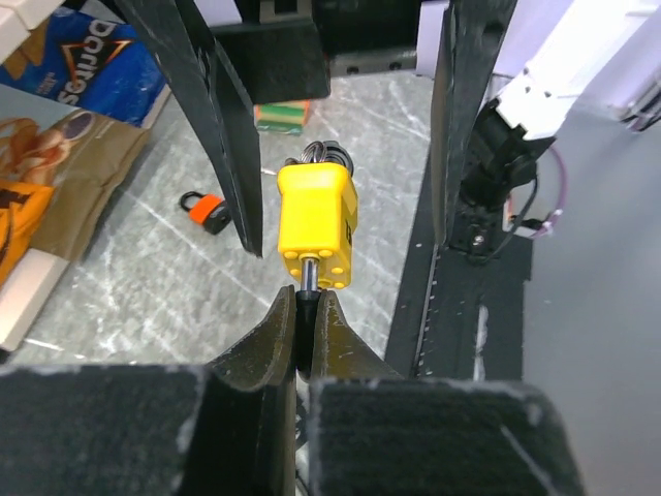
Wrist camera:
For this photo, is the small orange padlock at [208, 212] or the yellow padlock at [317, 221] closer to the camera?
The yellow padlock.
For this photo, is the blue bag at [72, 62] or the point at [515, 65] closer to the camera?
The blue bag at [72, 62].
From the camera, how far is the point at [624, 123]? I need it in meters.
0.684 m.
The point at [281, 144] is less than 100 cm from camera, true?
Yes.
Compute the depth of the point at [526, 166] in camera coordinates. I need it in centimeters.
44.9 cm.
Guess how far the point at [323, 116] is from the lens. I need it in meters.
0.633 m.
